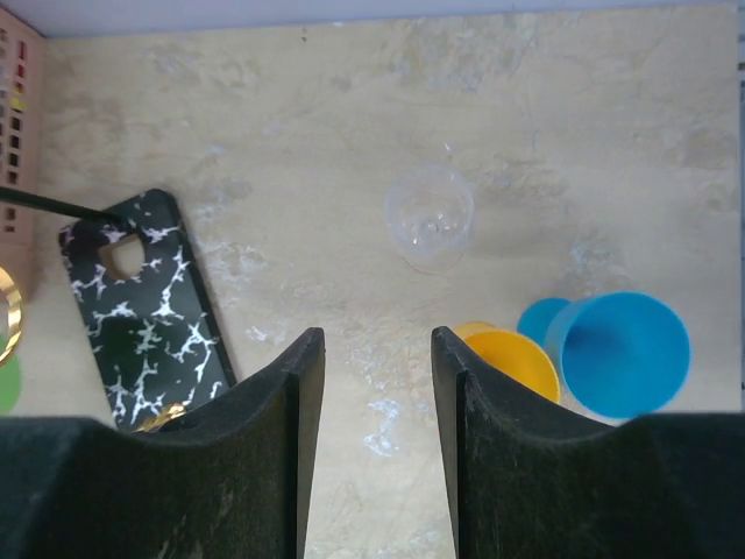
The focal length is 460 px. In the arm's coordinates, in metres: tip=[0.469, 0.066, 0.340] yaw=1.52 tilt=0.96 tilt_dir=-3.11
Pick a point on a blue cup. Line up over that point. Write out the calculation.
Blue cup: pixel (617, 346)
Going straight down, the gripper lands at: (417, 320)
Offset right in the image ≈ 0.160 m
Offset up in the image ≈ -0.019 m
Image right, in the arm's axes = (cos(yaw), sin(yaw)) = (cos(1.52), sin(1.52)) = (0.051, 0.999)
Image up, in the arm's axes = (-sin(yaw), cos(yaw)) = (-0.999, 0.051)
Move = offset right · image right + offset up · image up = 0.160 · (0.051, 0.999) + (-0.019) · (-0.999, 0.051) = (0.027, 0.159) m
Goal = tip + move = (0.469, 0.066) + (0.027, 0.159) = (0.496, 0.225) m
Distance to move = √(0.027² + 0.159²) = 0.161 m
Lined up before the move (within 0.02 m)? 0.161 ≥ 0.02, so no
